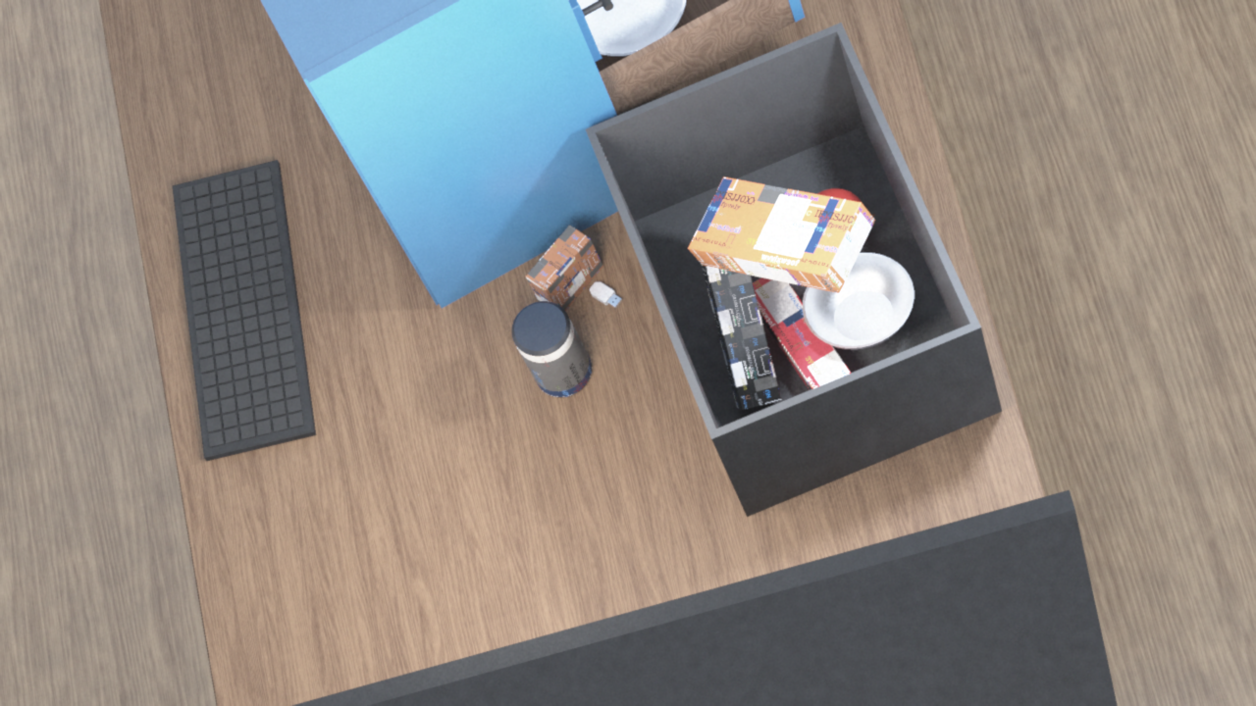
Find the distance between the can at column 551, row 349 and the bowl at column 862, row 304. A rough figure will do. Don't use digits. thirty-five centimetres
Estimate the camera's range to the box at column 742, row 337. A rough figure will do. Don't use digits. three hundred sixty-six centimetres
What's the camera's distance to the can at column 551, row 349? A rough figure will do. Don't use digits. three hundred sixty-six centimetres
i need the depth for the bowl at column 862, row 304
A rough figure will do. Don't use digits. three hundred seventy-one centimetres
